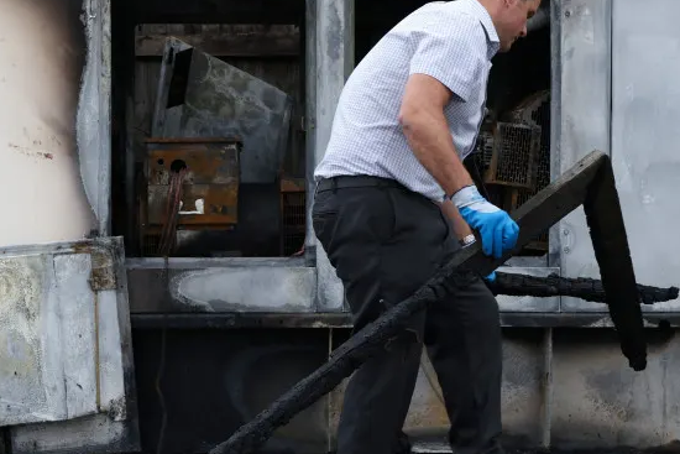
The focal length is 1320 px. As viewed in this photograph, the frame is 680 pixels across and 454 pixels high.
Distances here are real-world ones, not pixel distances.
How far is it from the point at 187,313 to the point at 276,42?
258 centimetres

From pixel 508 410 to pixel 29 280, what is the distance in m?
2.07

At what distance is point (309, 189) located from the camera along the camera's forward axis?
5762 millimetres

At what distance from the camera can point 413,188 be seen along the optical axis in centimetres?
409

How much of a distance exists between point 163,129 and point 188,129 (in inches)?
4.8

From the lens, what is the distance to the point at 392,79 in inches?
162

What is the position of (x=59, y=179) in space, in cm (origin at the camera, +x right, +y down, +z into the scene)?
(-116, -19, 544)

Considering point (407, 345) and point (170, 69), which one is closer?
point (407, 345)

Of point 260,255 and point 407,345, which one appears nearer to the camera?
point 407,345

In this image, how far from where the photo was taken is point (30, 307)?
208 inches

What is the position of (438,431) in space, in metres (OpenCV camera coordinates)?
(0.42, 0.87, 5.64)

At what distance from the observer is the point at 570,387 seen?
563 cm

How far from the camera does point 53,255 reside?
5301 mm

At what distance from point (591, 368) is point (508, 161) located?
1.02 m

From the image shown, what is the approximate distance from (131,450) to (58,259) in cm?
83

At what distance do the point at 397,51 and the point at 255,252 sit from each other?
258cm

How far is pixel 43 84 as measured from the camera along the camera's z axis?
5.43 m

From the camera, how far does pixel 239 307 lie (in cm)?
550

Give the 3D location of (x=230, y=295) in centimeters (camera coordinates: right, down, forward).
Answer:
(-46, 28, 550)

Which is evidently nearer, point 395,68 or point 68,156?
point 395,68

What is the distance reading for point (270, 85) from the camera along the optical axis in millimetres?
6552

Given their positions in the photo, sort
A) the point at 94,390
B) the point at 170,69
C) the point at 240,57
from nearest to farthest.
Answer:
the point at 94,390, the point at 170,69, the point at 240,57

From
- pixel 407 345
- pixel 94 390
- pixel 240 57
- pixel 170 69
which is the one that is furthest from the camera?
pixel 240 57
